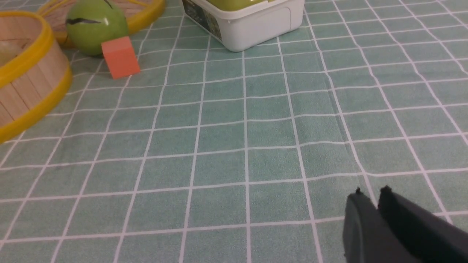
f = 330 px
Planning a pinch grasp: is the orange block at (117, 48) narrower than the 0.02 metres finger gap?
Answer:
Nope.
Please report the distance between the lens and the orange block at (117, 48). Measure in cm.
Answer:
39.7 centimetres.
